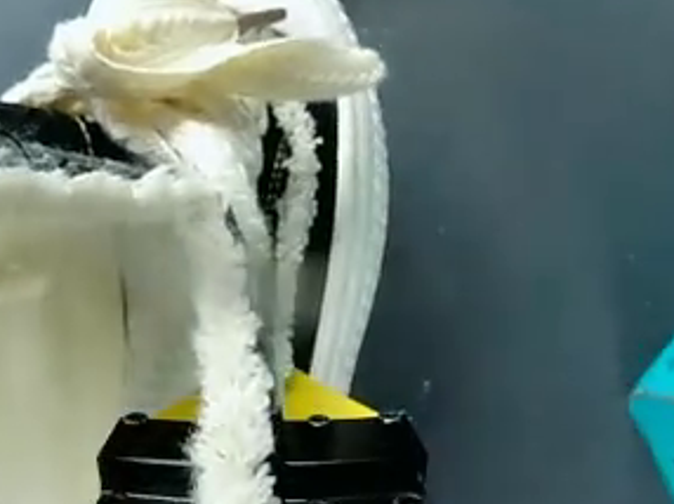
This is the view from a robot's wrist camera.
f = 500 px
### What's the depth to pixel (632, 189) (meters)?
0.268

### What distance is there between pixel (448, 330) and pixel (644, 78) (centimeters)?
22.0

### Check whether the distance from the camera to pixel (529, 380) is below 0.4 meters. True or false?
True.

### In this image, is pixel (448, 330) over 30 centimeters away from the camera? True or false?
False.

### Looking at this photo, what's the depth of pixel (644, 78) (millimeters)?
281

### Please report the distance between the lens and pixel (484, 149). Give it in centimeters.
26.8

